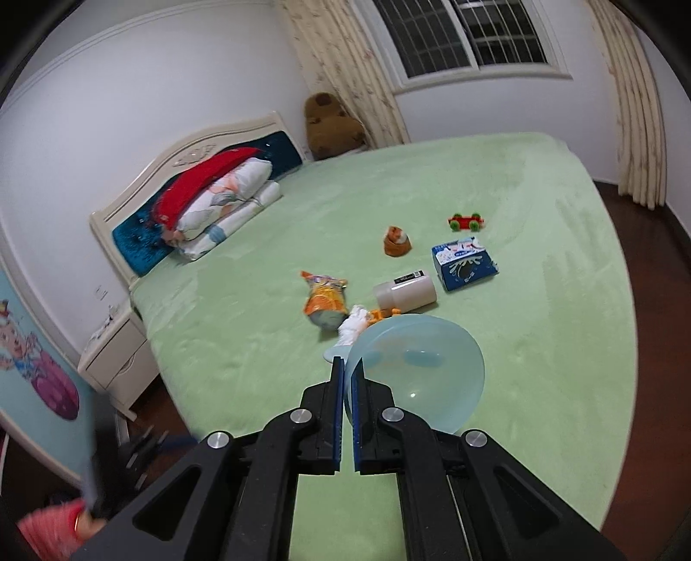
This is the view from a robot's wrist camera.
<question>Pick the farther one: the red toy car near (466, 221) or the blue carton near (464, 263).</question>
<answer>The red toy car.</answer>
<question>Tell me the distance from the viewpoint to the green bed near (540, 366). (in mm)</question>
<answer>About 212 mm.</answer>
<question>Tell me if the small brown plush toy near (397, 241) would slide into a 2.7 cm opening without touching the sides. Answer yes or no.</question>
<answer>No.</answer>
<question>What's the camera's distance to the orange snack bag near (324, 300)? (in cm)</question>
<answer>About 36.2 cm.</answer>
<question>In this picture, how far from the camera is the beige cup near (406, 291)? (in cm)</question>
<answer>About 33.4 cm.</answer>
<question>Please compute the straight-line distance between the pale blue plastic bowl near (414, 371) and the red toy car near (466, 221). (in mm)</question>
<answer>About 424 mm.</answer>
